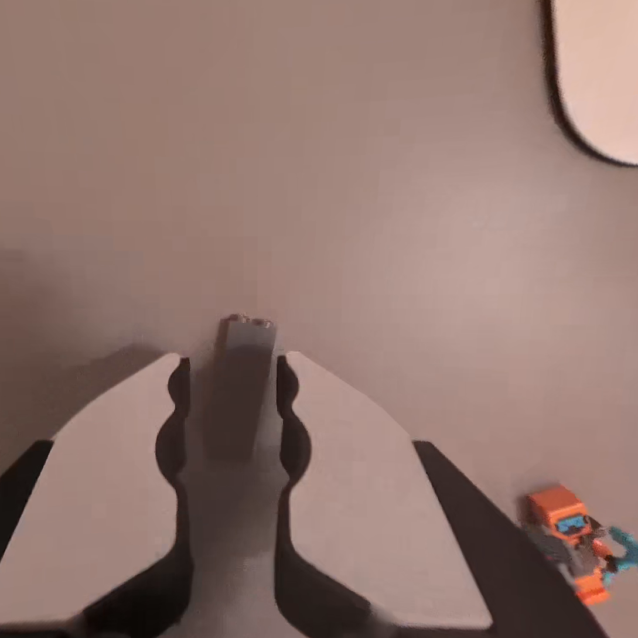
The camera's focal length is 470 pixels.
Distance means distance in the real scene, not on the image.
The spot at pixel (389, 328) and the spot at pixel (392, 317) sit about 0.4 centimetres from each other.
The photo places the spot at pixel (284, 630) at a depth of 17.4 centimetres.
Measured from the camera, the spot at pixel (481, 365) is 17.1 centimetres away.
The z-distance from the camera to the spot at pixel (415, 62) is 15.8 centimetres.
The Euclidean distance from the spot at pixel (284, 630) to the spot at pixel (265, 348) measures 11.6 centimetres.
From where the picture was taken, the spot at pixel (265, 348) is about 15.9 centimetres away.
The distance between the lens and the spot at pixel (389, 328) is 16.6 centimetres.
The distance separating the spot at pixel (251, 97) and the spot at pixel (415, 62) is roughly 4.8 centimetres.
